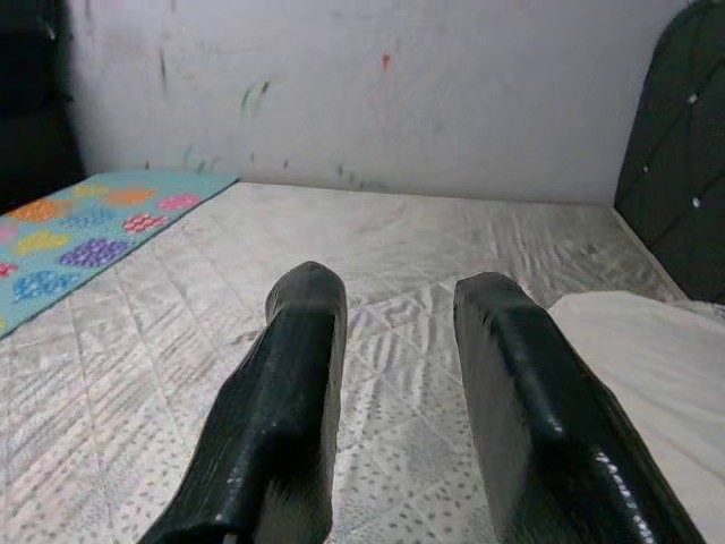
The depth gap between point (421, 321) and the farther point (587, 209) is 46 cm.
The distance between the camera and point (142, 341) comes out to 79 cm.
Seen from the camera, point (613, 274) lies at a depth of 99 cm.
Ranking point (407, 346) and point (175, 261) by depth, the farther comes out as point (175, 261).
In camera coordinates, point (51, 387) has a depth of 70 cm.
